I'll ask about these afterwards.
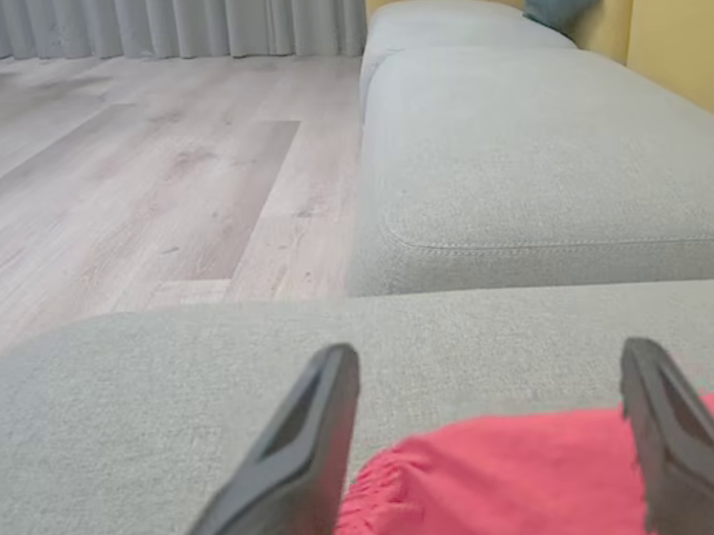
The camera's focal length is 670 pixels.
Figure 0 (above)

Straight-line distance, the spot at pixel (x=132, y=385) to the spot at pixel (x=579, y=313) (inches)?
10.4
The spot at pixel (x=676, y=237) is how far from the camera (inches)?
23.9
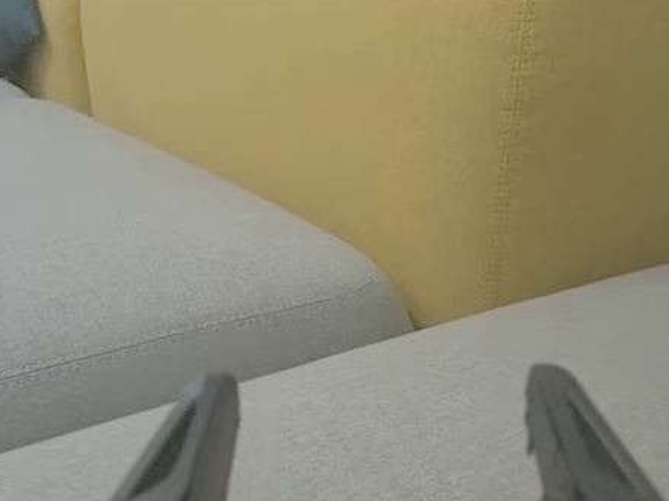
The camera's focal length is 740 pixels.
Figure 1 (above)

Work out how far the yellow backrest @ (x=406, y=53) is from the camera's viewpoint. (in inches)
26.1
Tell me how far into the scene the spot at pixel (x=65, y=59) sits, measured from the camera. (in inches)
61.2
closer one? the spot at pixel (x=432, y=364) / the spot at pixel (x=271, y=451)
spot at pixel (x=271, y=451)
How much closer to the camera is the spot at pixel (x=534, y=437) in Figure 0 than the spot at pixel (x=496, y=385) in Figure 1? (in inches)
5.7
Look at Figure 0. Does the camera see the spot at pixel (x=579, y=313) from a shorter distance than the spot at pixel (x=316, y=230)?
Yep
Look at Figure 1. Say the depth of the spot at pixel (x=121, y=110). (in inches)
51.8
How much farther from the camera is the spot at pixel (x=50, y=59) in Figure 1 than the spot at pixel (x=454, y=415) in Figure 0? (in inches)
51.0
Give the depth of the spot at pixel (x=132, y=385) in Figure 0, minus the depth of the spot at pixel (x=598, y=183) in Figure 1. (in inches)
-9.9
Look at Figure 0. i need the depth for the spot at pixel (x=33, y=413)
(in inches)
15.1
